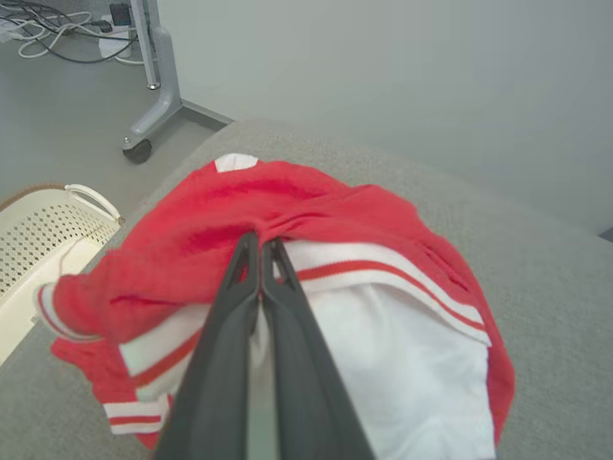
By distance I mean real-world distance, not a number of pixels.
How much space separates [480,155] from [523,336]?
1.410ft

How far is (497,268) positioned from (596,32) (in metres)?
0.367

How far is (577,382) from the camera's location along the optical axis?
0.231m

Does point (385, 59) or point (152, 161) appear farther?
point (152, 161)

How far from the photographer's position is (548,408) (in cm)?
21.7

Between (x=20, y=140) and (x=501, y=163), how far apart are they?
1175mm

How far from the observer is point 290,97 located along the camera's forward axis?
65.0 centimetres

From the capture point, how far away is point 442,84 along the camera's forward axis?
522mm

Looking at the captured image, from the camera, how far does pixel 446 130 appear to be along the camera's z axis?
1.890ft

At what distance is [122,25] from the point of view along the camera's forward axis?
1.069 metres

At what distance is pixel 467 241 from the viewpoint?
0.288m

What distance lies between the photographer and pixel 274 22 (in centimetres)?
54.3

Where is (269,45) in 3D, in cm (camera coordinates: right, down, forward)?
(-7.0, -35.2, 57.9)

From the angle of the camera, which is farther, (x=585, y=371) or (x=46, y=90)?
(x=46, y=90)

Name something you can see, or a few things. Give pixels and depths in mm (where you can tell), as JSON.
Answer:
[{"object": "castor", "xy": [138, 153], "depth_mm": 725}, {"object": "red garment", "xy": [307, 204]}]

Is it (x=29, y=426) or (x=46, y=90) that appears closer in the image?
(x=29, y=426)

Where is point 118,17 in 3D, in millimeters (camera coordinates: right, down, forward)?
(-707, -807, 1063)

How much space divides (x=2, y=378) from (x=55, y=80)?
44.75 inches
